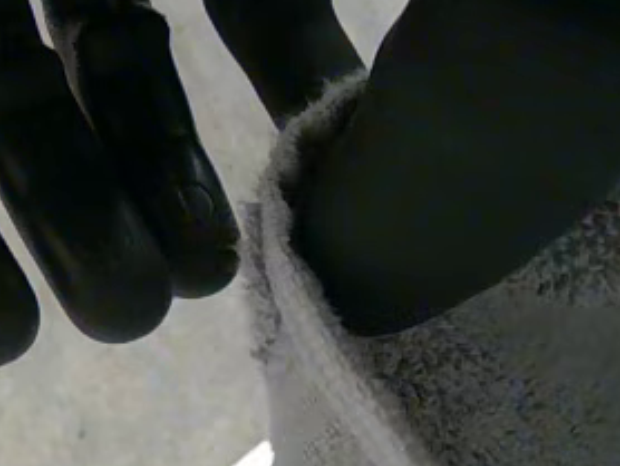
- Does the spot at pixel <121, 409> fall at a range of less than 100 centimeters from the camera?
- yes
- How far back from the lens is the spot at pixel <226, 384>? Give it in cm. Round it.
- 72 centimeters
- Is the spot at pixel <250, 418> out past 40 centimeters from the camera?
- yes
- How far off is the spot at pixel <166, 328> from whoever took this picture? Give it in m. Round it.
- 0.71 meters
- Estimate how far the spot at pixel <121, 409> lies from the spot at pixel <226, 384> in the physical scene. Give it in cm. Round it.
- 9 centimeters
